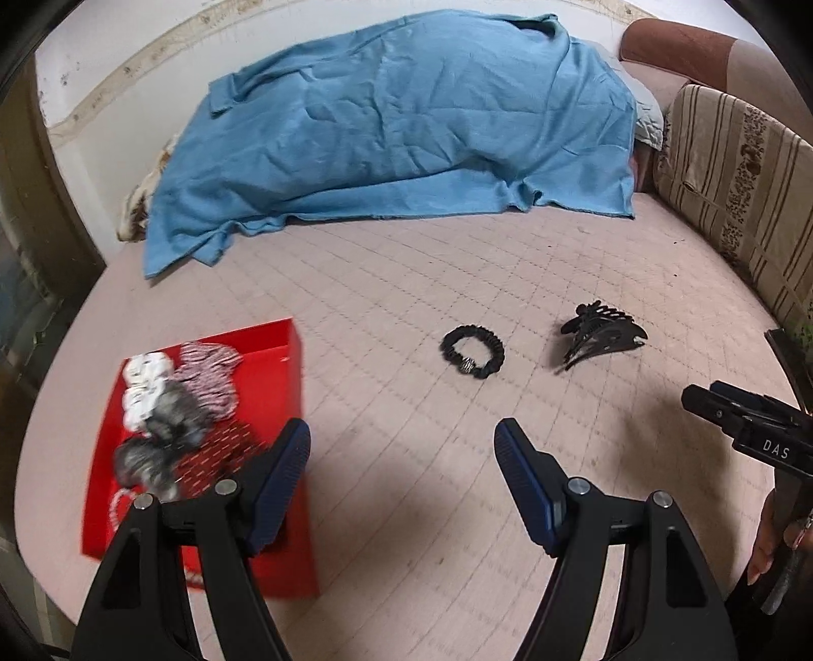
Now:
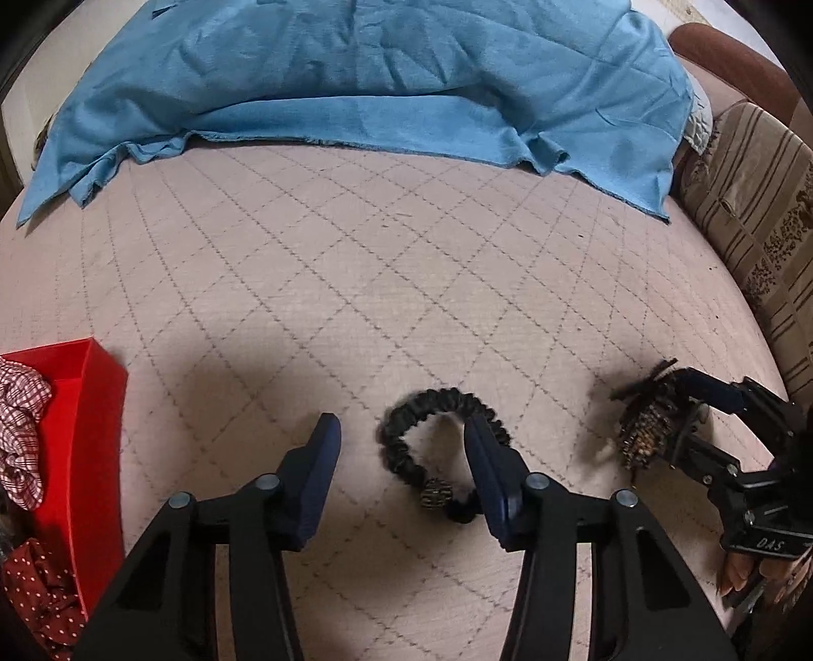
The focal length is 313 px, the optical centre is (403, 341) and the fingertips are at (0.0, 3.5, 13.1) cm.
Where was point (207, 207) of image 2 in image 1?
[323, 261]
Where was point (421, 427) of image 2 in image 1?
[460, 344]
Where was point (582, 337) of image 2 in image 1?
[546, 300]
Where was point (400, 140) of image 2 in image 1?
[430, 208]
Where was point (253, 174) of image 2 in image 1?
[345, 241]
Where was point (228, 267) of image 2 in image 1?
[352, 291]
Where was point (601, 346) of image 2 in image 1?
[560, 303]
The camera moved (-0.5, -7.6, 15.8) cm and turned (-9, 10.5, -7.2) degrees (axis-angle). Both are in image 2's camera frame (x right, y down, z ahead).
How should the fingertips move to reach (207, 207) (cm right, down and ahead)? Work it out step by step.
In image 1: (323, 261)
Lens distortion: too large to triangulate
Depth by eye: about 18.4 cm
Right of the camera: about -14.6 cm
Down from the camera: about -10.0 cm
Offset = (right, down, depth) - fingertips = (-14.6, -10.0, 18.4) - (0.0, 3.5, 13.1) = (-14.6, -13.5, 5.3) cm
Would closing now pinch that exact spot? no
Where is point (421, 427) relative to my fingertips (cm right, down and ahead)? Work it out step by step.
In image 1: (460, 344)
Lens distortion: small
Without the rotation = (460, 344) rotated by (9, -10.5, 7.2) degrees = (405, 298)
Shift in y = 298 - 427 = -129 px
Pixels from centre = 298 - 341 = -43 px
Depth = (focal length * move down - pixels from centre * move ahead) / shift = (313 * (-7.6) - (-43) * 15.8) / (-129) = (-2378.8 - (-679.4)) / (-129) = -1699.4 / (-129) = 13.2 cm
Right of the camera: about 0.8 cm
Down from the camera: about 3.8 cm
Offset = (right, down, depth) - fingertips = (0.8, 3.8, 13.2) - (0.0, 3.5, 13.1) = (0.8, 0.3, 0.1) cm
Would closing now pinch that exact spot? yes
